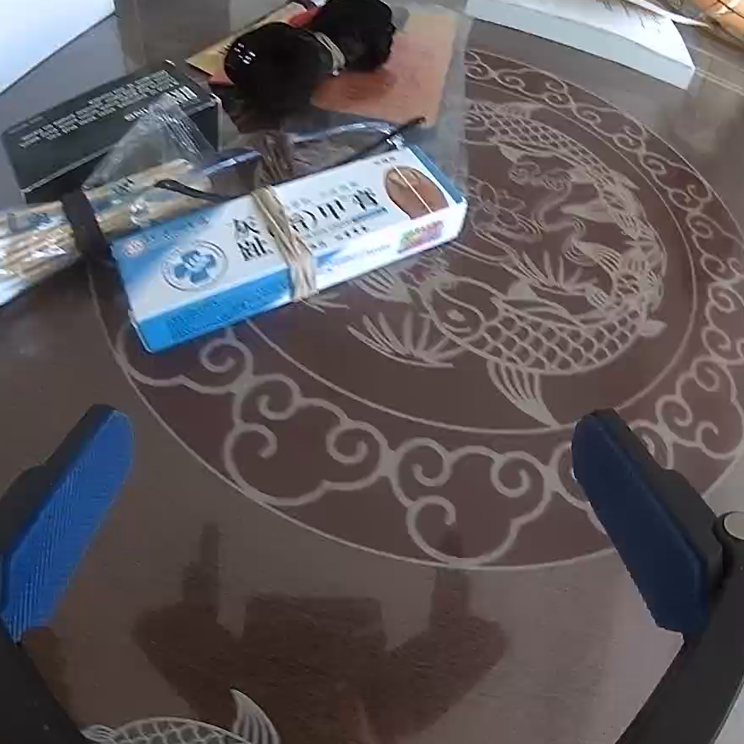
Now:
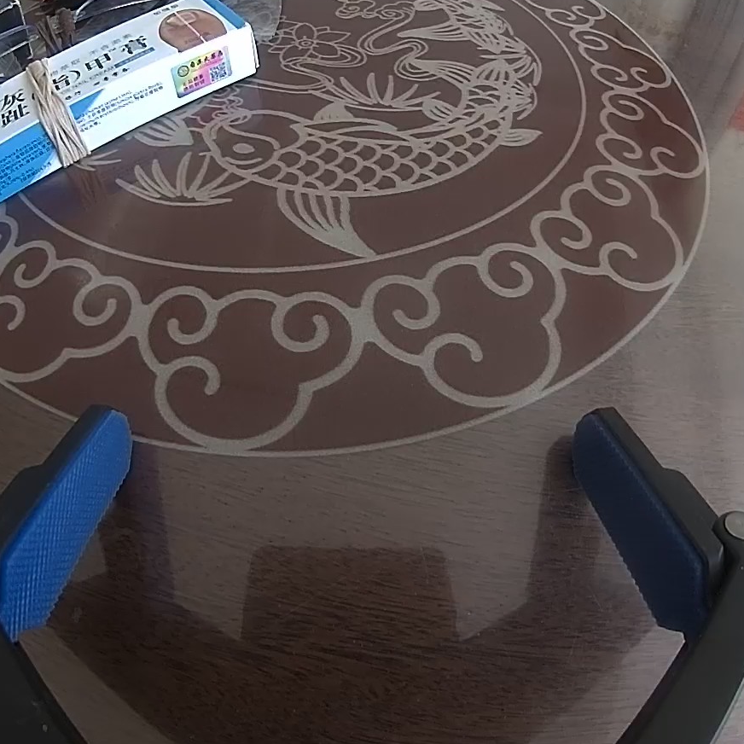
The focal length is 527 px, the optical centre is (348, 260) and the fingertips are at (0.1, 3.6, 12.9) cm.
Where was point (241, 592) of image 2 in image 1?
[469, 661]
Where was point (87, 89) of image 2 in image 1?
[330, 240]
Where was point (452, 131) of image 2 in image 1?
[607, 319]
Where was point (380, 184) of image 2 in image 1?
[560, 364]
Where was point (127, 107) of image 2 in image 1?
[358, 259]
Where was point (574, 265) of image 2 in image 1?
[680, 439]
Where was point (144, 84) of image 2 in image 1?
[378, 244]
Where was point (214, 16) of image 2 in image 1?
[433, 183]
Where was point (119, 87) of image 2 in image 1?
[359, 244]
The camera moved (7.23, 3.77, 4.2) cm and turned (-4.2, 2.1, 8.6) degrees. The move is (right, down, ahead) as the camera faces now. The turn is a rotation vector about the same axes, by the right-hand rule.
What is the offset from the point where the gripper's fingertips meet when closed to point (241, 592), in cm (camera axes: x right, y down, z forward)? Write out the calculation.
In image 1: (469, 661)
Lens distortion: too large to triangulate
Estimated depth ≈ 9.3 cm
Right of the camera ≈ -2.3 cm
Down from the camera ≈ 7.0 cm
Offset = (right, down, depth) − fingertips = (-2.3, 7.0, 9.3) − (0.1, 3.6, 12.9) = (-2.4, 3.4, -3.6) cm
If I closed now, would that point be between the fingertips? no
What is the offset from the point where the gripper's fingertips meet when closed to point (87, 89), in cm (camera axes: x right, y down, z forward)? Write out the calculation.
In image 1: (330, 240)
Lens distortion: too large to triangulate
Estimated depth ≈ 15.5 cm
Right of the camera ≈ -8.8 cm
Down from the camera ≈ -5.8 cm
Offset = (right, down, depth) − fingertips = (-8.8, -5.8, 15.5) − (0.1, 3.6, 12.9) = (-8.9, -9.4, 2.6) cm
If I closed now, would that point be between the fingertips? no
